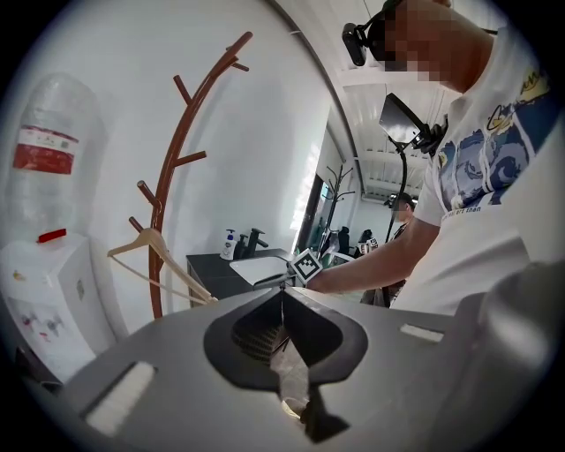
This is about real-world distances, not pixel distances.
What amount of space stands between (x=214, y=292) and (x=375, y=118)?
8.761 ft

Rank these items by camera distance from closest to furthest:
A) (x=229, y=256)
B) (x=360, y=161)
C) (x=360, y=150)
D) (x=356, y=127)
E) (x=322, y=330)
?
1. (x=322, y=330)
2. (x=229, y=256)
3. (x=356, y=127)
4. (x=360, y=150)
5. (x=360, y=161)

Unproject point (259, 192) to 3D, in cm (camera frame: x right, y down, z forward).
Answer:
(-16.3, -21.6, 86.1)

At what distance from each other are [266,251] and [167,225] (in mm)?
701

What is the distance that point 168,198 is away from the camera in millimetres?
466

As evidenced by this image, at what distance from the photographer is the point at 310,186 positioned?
137.2cm

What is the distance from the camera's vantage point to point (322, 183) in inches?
83.79

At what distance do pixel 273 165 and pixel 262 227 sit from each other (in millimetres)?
453

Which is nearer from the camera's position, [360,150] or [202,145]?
[202,145]

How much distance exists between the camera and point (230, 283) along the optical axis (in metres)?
0.499

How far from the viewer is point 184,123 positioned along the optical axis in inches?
9.67

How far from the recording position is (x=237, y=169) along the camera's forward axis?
0.693m

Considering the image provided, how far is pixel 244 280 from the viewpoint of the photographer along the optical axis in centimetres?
55.8

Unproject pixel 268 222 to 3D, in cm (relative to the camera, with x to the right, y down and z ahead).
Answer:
(-11.5, -1.2, 101.6)

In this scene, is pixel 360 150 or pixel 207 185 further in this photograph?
pixel 360 150

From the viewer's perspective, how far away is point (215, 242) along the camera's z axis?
0.708m

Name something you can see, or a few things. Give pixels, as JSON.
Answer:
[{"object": "hanger", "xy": [156, 259]}]

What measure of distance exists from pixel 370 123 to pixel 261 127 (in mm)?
2020
